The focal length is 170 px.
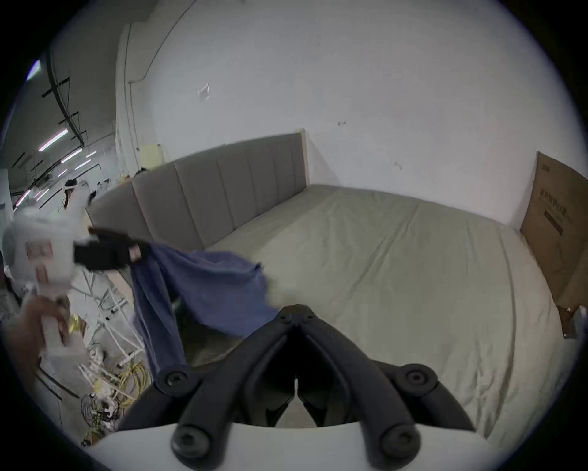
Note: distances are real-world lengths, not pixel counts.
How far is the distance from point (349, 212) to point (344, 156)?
0.433 metres

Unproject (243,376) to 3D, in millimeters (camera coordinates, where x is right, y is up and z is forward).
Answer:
(-18, -51, 48)

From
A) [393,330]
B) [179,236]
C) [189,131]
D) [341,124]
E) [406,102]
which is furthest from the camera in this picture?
[189,131]

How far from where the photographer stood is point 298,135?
94.7 cm

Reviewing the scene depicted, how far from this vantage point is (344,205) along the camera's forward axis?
32.19 inches

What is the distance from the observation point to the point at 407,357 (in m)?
0.232

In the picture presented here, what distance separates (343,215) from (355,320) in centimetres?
48.6

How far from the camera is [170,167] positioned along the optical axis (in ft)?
1.464

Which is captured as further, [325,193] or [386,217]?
[325,193]

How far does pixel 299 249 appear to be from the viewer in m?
0.567

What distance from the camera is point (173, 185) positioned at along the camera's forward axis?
0.471 m

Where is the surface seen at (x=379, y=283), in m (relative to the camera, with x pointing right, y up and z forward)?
(0.219, -0.122, 0.401)

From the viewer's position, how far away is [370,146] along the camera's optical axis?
2.762ft

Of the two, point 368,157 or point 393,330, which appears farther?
point 368,157

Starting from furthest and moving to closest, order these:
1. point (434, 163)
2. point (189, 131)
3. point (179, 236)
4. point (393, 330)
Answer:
point (189, 131)
point (434, 163)
point (179, 236)
point (393, 330)

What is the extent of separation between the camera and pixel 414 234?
0.549 metres

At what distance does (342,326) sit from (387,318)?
0.102 metres

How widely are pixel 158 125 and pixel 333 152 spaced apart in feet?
11.296

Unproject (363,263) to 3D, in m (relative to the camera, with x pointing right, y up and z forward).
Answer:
(0.199, -0.079, 0.472)

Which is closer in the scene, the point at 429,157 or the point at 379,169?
the point at 429,157

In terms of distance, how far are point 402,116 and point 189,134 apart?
230.6 centimetres

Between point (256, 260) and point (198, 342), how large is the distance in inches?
11.96

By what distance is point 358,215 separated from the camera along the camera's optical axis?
713mm
